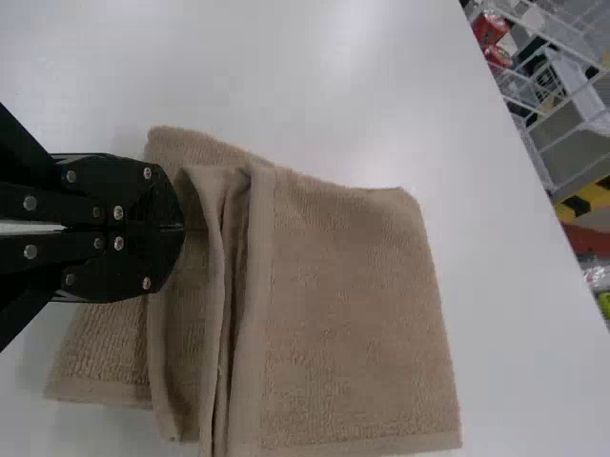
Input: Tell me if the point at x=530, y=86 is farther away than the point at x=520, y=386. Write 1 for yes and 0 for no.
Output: 1
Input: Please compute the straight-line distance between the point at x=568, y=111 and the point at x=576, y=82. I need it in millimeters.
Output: 164 mm
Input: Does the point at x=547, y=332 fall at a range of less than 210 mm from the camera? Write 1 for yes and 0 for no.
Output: 0
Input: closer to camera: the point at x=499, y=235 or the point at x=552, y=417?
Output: The point at x=552, y=417
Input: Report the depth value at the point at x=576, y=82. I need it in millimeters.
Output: 1778 mm
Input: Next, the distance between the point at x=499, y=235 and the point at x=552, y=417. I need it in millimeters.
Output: 174 mm
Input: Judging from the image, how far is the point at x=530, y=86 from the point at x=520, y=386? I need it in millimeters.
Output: 2064 mm
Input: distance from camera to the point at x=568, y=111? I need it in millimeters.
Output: 1895 mm
